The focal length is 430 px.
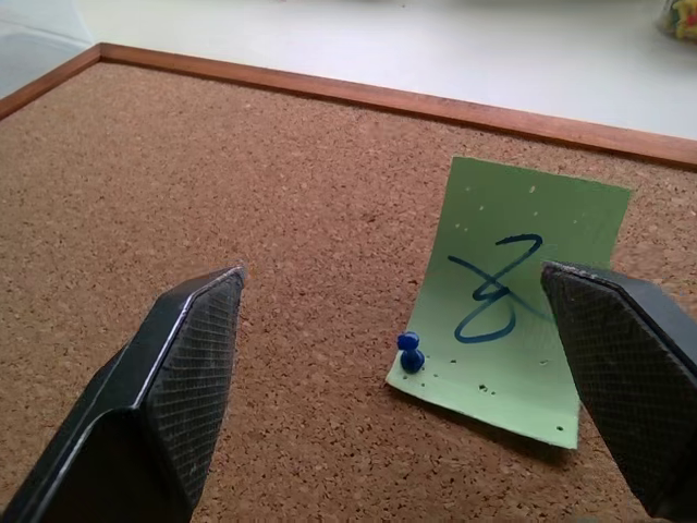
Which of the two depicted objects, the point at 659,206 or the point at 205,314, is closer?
the point at 205,314

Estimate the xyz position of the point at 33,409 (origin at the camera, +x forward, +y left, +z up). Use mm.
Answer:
(132, 97, -46)

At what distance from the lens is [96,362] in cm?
14.1

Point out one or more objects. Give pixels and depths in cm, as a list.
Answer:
- blue pushpin [412, 353]: 12.6 cm
- green note [512, 294]: 13.9 cm

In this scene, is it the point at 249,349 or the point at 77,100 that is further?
the point at 77,100

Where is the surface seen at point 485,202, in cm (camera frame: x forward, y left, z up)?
(13.8, -4.6, 1.9)

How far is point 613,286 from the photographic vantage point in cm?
7.6

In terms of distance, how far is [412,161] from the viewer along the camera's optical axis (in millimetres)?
192

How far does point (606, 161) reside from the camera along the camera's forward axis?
18.1cm

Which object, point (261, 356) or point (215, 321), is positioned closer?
point (215, 321)

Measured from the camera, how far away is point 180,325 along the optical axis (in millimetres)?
70

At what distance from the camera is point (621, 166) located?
179 millimetres

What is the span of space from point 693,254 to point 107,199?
9.30 inches

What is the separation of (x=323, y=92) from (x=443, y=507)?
0.203 metres

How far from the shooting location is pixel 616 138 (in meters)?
0.187

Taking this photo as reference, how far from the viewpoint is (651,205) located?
0.536 ft

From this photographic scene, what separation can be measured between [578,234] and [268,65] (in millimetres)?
220

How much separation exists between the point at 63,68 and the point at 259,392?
0.912 feet
